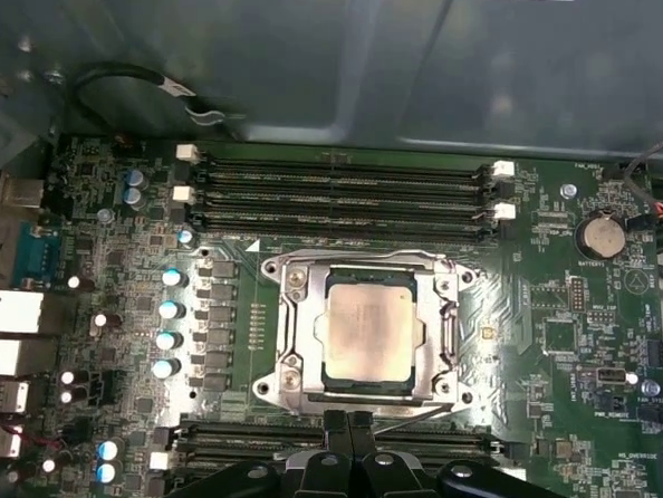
What depth would a depth sensor at the camera report for the green motherboard at pixel (98, 210)? Tell me briefly. Roughly 0.212 m from the viewpoint.
